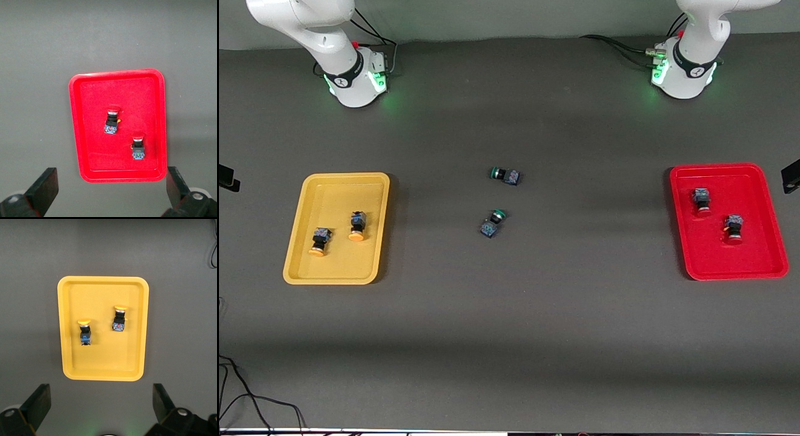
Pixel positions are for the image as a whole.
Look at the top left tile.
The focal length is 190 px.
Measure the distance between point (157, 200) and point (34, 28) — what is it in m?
0.640

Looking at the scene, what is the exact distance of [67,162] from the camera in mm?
611

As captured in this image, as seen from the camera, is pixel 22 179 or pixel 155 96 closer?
pixel 155 96

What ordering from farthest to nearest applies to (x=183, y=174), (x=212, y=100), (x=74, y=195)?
(x=74, y=195) → (x=183, y=174) → (x=212, y=100)

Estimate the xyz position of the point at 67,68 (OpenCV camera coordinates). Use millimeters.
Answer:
(-117, -115, 550)

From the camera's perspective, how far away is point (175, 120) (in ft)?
1.734

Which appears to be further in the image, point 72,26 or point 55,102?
point 55,102

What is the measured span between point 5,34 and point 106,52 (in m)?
0.298

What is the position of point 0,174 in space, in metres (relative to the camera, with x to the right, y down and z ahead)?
(-0.365, 0.224, 0.660)

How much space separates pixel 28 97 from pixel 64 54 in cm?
17.4

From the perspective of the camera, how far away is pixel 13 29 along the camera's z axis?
1.816 ft

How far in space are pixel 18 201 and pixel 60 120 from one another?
0.487 meters

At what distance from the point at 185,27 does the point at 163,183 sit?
0.464 metres

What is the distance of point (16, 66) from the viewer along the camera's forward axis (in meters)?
0.574

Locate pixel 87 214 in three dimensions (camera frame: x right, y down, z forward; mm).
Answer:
(-71, 363, 640)

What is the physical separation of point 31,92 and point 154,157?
16.63 inches

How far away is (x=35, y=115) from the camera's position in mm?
596

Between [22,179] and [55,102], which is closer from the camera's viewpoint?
[55,102]

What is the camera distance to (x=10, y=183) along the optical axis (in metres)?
0.662

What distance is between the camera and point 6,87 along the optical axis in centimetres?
59.3

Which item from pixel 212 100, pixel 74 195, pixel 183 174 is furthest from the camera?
pixel 74 195

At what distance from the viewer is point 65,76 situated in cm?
55.6

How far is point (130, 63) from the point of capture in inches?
20.40
